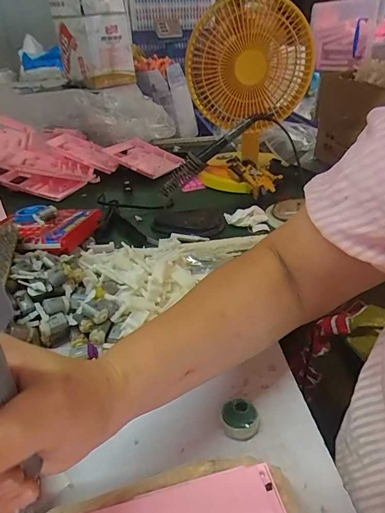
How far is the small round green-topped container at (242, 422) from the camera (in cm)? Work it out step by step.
Endpoints: (240, 398), (240, 441)
Real size ~ 3.8 cm
Size in pixels = 441 - 398 = 43 px
Focal length ~ 370 px
Distance from the camera = focal length * real size / size in pixels = 370 * 3.8 / 43 = 32.7 cm
